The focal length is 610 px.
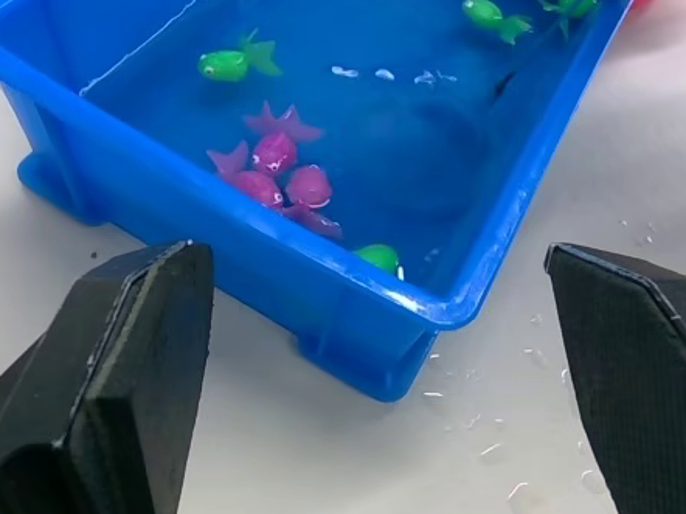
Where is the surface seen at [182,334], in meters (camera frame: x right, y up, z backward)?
(-0.021, -0.010, -0.079)

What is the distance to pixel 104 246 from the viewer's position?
260 millimetres

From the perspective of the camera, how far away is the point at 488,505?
9.04 inches

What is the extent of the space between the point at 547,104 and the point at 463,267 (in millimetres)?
93

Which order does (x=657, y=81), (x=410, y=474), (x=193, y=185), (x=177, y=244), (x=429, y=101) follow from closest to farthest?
(x=177, y=244)
(x=193, y=185)
(x=410, y=474)
(x=429, y=101)
(x=657, y=81)

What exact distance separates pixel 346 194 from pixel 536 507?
0.492 feet

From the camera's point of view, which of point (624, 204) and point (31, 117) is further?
point (624, 204)

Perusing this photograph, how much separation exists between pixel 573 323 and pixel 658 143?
12.12 inches

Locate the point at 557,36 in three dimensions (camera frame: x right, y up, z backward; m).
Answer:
(0.119, 0.122, -0.347)

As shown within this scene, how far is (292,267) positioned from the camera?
0.200 meters

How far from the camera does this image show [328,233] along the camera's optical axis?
26.0 cm

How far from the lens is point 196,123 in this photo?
0.937ft

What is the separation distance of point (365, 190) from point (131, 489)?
224mm

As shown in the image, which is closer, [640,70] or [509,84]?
[509,84]

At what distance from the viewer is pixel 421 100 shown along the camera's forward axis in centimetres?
31.5

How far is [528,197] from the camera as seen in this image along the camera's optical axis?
21.3 cm

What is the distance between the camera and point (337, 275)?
17.9cm

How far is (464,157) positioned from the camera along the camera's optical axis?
29.7cm

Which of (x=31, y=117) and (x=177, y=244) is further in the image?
(x=31, y=117)

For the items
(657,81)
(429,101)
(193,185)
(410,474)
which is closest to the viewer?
(193,185)

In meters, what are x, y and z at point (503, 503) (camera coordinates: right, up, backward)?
(0.062, -0.095, -0.231)

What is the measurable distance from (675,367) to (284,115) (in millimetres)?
247

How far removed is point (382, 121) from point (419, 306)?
151 mm
